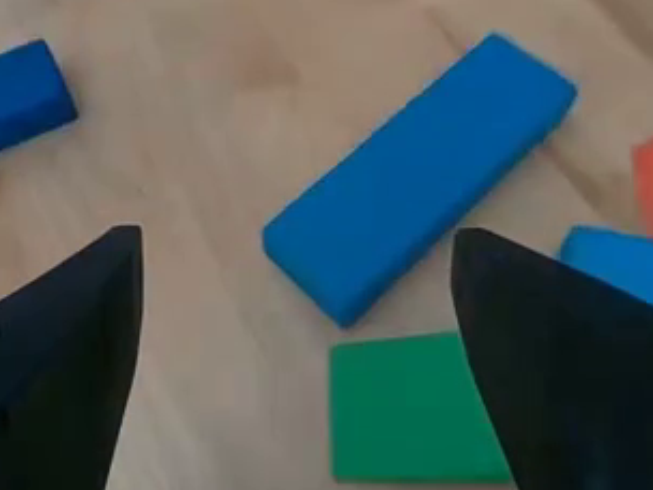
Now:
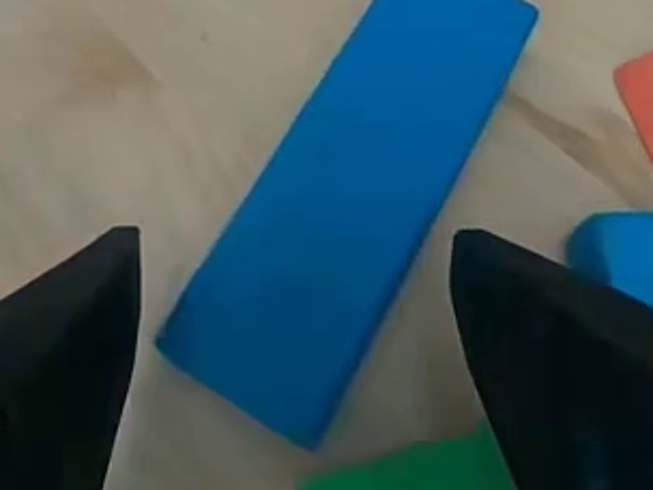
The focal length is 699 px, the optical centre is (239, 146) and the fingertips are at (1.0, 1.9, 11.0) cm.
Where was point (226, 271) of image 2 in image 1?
[315, 205]
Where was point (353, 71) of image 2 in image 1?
[431, 103]
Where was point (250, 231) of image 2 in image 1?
[338, 183]
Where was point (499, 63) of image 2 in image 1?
[538, 119]
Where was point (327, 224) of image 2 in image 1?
[387, 189]
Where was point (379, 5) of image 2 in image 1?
[462, 63]
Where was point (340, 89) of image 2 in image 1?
[419, 112]
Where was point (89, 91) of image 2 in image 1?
[255, 81]
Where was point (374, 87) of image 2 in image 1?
[442, 113]
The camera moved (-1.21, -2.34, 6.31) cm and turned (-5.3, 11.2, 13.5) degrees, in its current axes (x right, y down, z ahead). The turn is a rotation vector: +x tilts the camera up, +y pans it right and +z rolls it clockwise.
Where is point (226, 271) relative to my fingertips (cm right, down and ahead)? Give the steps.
Same point in image 1: (315, 205)
Lens distortion: small
Corrected for the turn = (315, 205) rotated by (5.3, -11.2, -13.5) degrees = (183, 137)
Disparity in y = 137 - 271 = -134 px
Pixels from centre = 137 - 146 = -9 px
Depth = (focal length * move down - pixels from centre * move ahead) / disparity = (699 * (-2.34) - (-9) * 6.31) / (-134) = (-1635.66 - (-56.79)) / (-134) = -1578.87 / (-134) = 11.8 cm
Right of the camera = (x - centre x) * depth / focal length = (226 - 239) * 11.8 / 699 = -0.2 cm
Down from the camera = (y - centre y) * depth / focal length = (271 - 146) * 11.8 / 699 = 2.1 cm
Offset = (right, down, depth) - fingertips = (-0.2, 2.1, 11.8) - (1.0, 1.9, 11.0) = (-1.2, 0.2, 0.8) cm
If I closed now, would that point be between the fingertips? maybe
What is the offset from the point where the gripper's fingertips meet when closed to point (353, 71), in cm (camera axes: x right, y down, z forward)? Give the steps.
Same point in image 1: (431, 103)
Lens distortion: small
Corrected for the turn = (431, 103) rotated by (5.3, -11.2, -13.5) degrees = (270, 13)
Disparity in x = 270 - 353 = -83 px
Pixels from centre = 270 - 239 = 31 px
Depth = (focal length * move right - pixels from centre * move ahead) / disparity = (699 * (-1.21) - 31 * 6.31) / (-83) = (-845.79 - 195.61) / (-83) = -1041.4 / (-83) = 12.5 cm
Right of the camera = (x - centre x) * depth / focal length = (353 - 239) * 12.5 / 699 = 2.0 cm
Down from the camera = (y - centre y) * depth / focal length = (71 - 146) * 12.5 / 699 = -1.3 cm
Offset = (right, down, depth) - fingertips = (2.0, -1.3, 12.5) - (1.0, 1.9, 11.0) = (1.0, -3.2, 1.5) cm
If I closed now, would that point be between the fingertips? no
